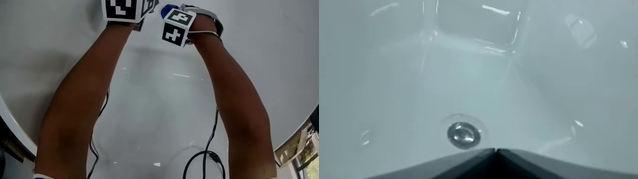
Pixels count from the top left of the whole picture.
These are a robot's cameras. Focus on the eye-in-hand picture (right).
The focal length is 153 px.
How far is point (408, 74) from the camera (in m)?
0.382
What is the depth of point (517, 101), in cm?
45.7
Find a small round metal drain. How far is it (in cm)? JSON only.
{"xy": [462, 134], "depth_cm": 28.4}
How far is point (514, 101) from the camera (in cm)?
45.1
